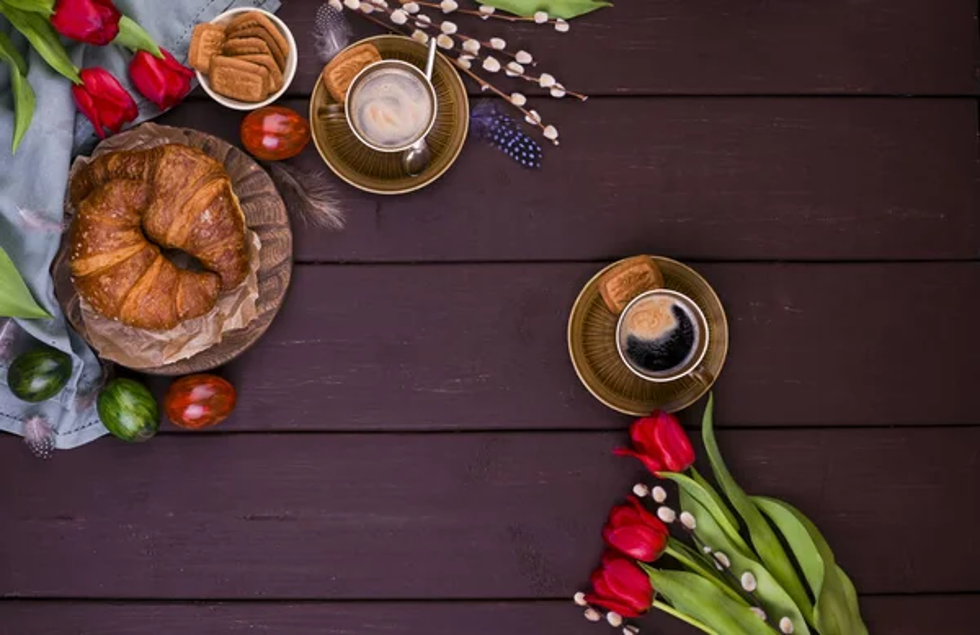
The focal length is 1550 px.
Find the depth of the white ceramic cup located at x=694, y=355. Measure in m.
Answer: 1.22 meters
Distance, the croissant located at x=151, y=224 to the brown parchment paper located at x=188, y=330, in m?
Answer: 0.10 meters
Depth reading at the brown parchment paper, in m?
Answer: 1.21 meters
